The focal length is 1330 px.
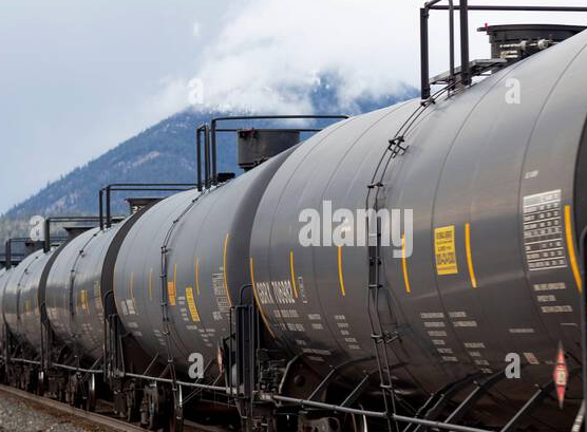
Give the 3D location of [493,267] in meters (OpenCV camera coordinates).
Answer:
(1.36, 0.35, 8.95)

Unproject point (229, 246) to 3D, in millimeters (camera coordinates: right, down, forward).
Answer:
(-758, 366, 15843)

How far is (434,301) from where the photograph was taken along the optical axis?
10089 millimetres

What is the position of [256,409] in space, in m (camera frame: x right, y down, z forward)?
(-0.45, 2.34, 15.99)

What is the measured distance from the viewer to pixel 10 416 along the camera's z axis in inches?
1138

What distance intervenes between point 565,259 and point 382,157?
149 inches

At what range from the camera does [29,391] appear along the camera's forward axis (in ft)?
120

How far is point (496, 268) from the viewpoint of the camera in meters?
8.91

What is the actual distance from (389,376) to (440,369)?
1097 millimetres

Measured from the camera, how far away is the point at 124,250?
2303cm

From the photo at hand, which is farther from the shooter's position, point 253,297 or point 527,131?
point 253,297

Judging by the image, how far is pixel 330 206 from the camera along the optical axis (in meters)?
12.4

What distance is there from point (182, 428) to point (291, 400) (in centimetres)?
780

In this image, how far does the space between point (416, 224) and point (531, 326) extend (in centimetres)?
193

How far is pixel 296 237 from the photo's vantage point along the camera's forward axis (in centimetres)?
1334

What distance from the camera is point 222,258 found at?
52.8 ft

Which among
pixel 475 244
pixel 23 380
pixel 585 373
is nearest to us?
pixel 585 373

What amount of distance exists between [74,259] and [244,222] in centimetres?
1281

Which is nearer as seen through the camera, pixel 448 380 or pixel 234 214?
pixel 448 380

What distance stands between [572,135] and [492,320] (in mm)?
1740

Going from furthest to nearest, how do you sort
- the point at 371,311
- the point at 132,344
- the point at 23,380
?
the point at 23,380
the point at 132,344
the point at 371,311

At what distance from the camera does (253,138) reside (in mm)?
18602

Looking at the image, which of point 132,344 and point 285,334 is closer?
point 285,334
